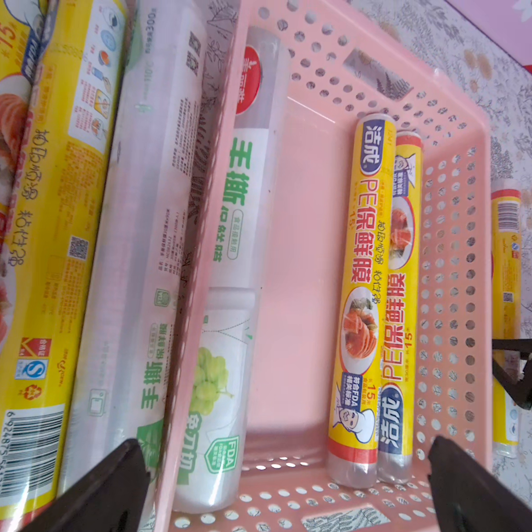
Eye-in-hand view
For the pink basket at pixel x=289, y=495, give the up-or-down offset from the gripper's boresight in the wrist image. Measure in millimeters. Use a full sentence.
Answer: To line the gripper up with the pink basket at pixel x=289, y=495 in its own frame, it must move 136 mm down.
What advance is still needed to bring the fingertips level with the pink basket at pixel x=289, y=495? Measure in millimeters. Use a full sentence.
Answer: The fingertips would draw level with the pink basket at pixel x=289, y=495 after a forward move of 62 mm.
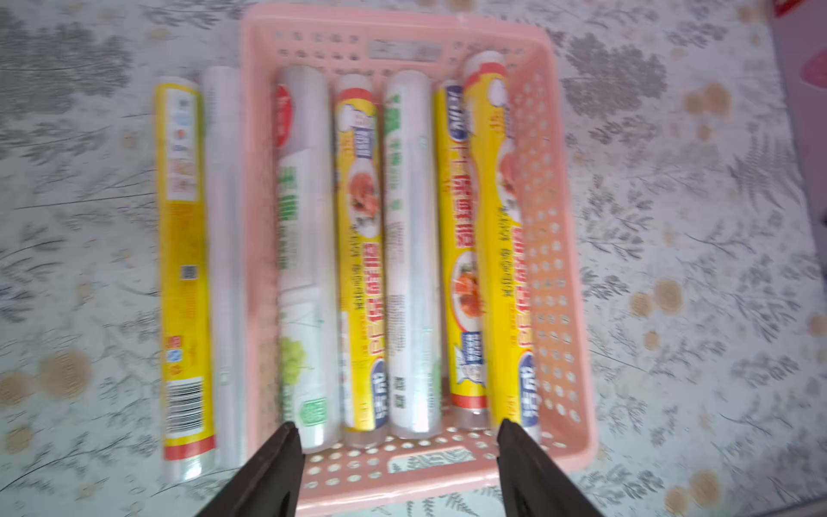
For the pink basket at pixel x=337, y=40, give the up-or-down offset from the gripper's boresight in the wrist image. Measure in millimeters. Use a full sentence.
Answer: To line the gripper up with the pink basket at pixel x=337, y=40 in its own frame, it must move 137 mm up.
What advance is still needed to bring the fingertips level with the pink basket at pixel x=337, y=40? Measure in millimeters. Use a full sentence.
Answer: The fingertips would draw level with the pink basket at pixel x=337, y=40 after a forward move of 231 mm.
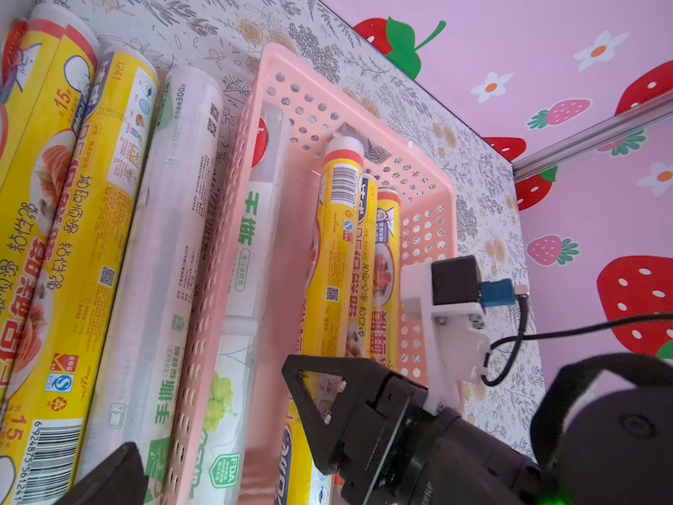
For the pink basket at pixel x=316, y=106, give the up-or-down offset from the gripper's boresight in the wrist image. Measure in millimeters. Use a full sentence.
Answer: To line the gripper up with the pink basket at pixel x=316, y=106 in its own frame, it must move 96 mm up.
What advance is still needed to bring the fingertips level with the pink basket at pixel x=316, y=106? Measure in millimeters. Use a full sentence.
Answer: The fingertips would draw level with the pink basket at pixel x=316, y=106 after a forward move of 246 mm.
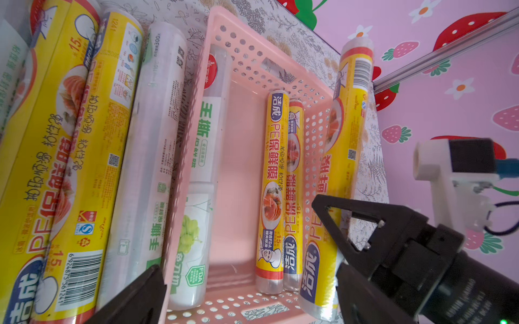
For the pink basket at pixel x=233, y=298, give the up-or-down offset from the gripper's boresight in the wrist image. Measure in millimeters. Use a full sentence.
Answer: To line the gripper up with the pink basket at pixel x=233, y=298 in its own frame, it must move 155 mm down.
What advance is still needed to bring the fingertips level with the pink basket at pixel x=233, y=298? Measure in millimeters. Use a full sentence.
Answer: The fingertips would draw level with the pink basket at pixel x=233, y=298 after a forward move of 73 mm.
